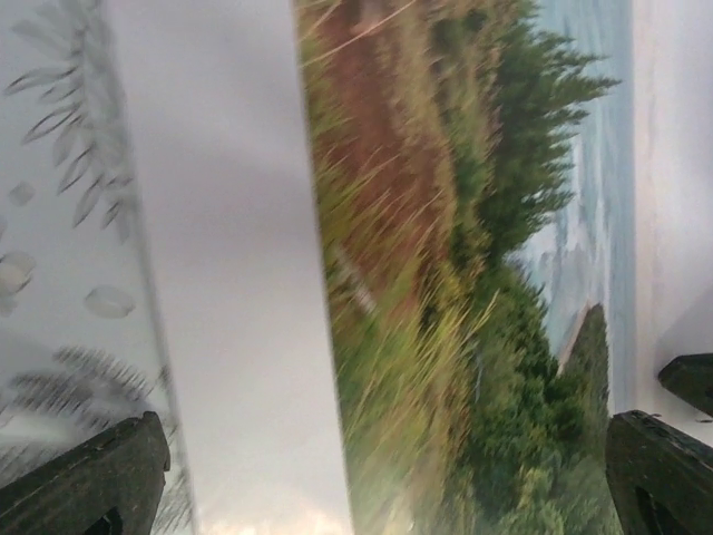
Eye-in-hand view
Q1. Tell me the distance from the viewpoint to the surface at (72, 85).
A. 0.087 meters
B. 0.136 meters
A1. A

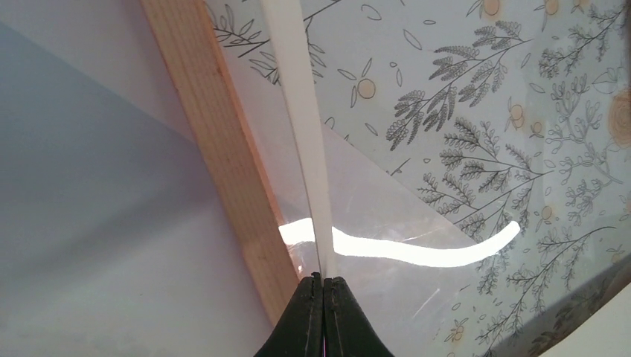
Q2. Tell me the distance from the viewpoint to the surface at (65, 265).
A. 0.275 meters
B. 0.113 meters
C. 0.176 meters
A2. B

